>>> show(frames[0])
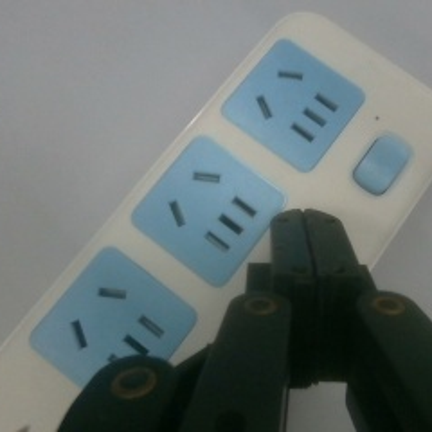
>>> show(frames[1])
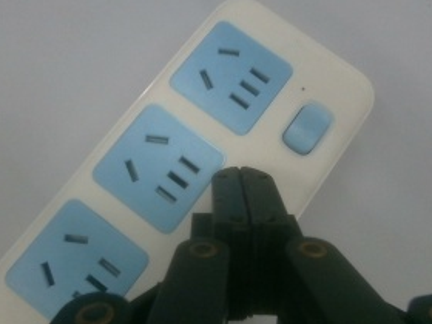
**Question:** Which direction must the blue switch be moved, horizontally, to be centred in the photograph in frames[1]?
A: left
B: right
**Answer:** A

